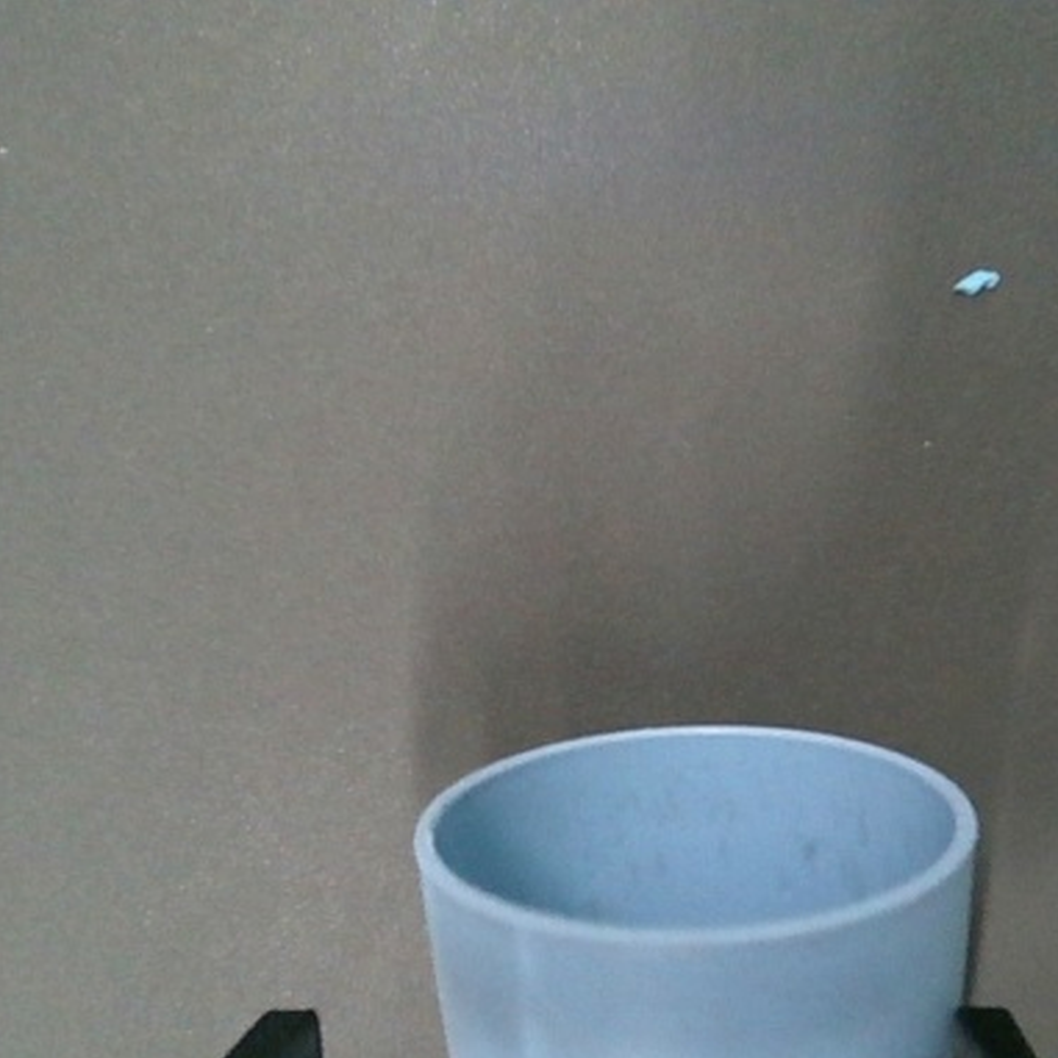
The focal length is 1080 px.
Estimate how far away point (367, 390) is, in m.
0.18
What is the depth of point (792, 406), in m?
0.19
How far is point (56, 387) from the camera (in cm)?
18.4
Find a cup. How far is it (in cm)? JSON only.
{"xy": [770, 984], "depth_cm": 12.1}
